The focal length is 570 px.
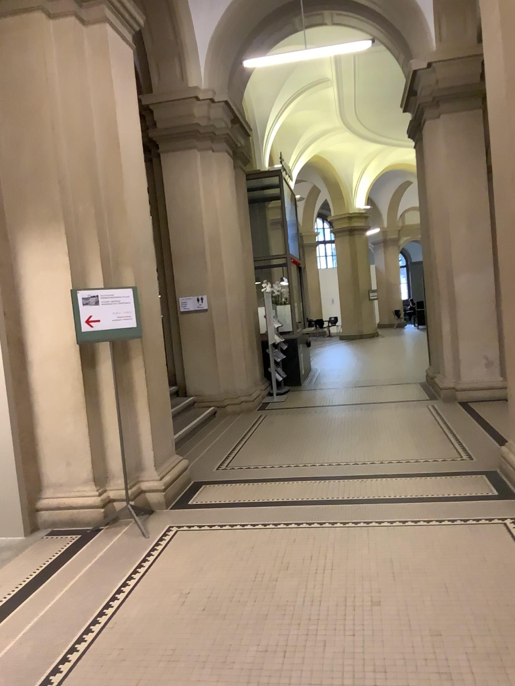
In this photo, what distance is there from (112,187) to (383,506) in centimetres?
328

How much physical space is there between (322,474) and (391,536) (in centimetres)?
131

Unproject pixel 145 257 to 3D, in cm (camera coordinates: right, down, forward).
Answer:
(-97, -71, 485)

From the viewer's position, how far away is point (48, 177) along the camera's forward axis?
4.35 m

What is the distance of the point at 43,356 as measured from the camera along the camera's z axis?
173 inches

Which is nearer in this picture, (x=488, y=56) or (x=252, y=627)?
(x=252, y=627)

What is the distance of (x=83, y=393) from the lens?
4461mm

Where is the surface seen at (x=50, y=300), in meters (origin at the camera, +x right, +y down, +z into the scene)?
(-1.59, -0.31, 4.38)

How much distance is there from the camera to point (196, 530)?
401cm

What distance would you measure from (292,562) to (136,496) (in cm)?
170

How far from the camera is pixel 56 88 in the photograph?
4.36m

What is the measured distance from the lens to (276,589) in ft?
10.2

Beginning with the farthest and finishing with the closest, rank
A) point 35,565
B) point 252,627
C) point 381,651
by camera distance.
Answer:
point 35,565 > point 252,627 > point 381,651

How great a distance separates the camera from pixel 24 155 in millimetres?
4379

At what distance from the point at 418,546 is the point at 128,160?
372 centimetres

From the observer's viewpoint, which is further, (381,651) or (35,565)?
(35,565)

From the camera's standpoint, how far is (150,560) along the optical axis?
3.61 meters

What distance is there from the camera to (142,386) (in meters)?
4.62

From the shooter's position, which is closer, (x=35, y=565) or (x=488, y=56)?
(x=35, y=565)

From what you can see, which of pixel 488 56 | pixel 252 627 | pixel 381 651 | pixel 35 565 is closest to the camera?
pixel 381 651

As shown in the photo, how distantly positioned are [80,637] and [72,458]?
1848mm

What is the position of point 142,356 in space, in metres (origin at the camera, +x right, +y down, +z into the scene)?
(-0.95, 0.13, 4.67)

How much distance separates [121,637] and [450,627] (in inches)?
61.9
